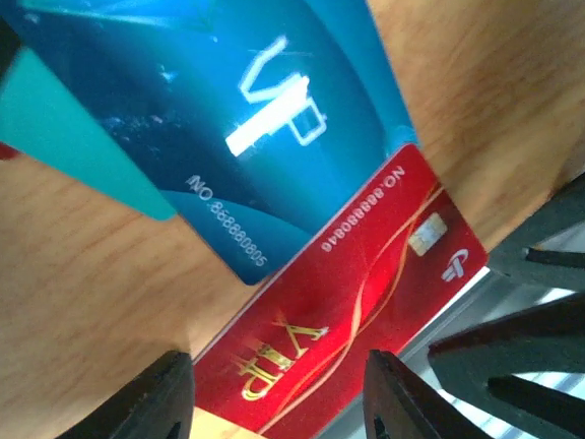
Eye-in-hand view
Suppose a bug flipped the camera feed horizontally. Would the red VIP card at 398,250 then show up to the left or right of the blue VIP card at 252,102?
left
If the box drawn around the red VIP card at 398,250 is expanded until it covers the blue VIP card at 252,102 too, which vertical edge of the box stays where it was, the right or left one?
right
